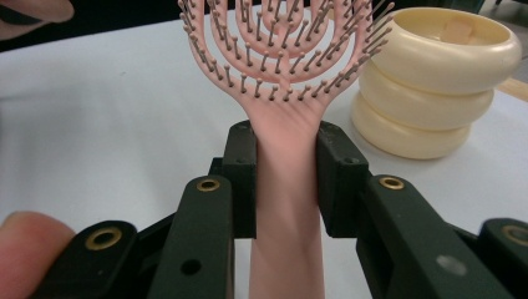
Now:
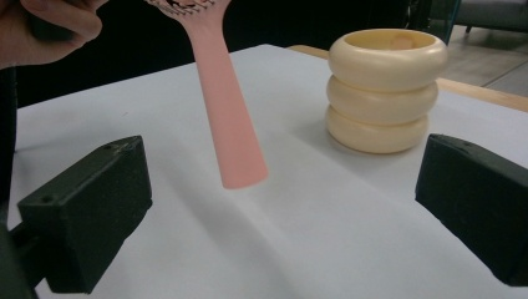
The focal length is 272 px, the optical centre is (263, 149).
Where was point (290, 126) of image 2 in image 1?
hidden
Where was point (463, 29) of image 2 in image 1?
[493, 0]
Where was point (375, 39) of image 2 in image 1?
[426, 20]
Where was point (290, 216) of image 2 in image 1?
hidden
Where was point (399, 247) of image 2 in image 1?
hidden
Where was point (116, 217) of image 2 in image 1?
on the gripper
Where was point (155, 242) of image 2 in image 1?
hidden
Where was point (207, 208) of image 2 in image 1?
hidden
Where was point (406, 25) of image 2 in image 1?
out of view
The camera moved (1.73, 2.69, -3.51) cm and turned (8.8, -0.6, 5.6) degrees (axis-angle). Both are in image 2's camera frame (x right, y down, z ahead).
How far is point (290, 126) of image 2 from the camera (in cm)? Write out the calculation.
In image 1: hidden, so can't triangulate
Depth by eye ~ 32.6 cm
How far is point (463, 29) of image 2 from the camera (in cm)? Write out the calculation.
In image 1: (493, 0)
Lens distortion: small
Without the rotation = (493, 0) rotated by (-8.8, 0.6, -5.6) degrees = (468, 30)
Disparity in x = 468 - 463 = 5 px, too small to triangulate
Depth by eye ~ 332.2 cm
